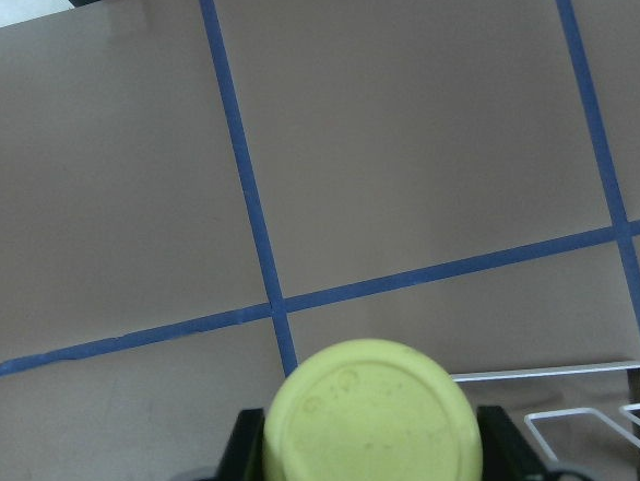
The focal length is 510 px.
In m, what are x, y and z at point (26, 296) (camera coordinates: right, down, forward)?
(-0.205, 0.039, 0.358)

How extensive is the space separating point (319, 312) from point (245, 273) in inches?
2.25

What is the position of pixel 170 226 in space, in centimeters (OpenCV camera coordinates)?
(-10.3, -0.9, 35.4)

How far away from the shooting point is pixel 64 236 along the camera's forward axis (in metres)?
0.358

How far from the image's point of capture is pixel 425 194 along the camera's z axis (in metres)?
0.342

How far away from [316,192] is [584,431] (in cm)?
23.7

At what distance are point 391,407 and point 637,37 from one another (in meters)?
0.333

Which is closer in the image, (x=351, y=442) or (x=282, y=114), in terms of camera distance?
(x=351, y=442)

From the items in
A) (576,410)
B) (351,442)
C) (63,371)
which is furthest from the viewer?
(63,371)

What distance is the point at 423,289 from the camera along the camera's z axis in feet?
1.112

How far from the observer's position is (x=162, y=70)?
0.360 m

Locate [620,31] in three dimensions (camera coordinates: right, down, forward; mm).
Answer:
(203, -141, 339)

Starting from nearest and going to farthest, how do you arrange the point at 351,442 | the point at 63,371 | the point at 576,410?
1. the point at 351,442
2. the point at 576,410
3. the point at 63,371

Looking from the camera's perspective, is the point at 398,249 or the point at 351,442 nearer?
the point at 351,442

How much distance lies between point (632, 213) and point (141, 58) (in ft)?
1.154

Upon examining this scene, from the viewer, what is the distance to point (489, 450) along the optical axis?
0.448 feet

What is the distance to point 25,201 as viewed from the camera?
1.187 ft

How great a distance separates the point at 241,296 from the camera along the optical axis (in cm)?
34.7

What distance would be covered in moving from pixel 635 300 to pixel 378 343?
0.262 m

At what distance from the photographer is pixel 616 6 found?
0.340 metres

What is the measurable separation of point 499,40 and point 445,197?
11.3cm

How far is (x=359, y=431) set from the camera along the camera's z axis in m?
0.136
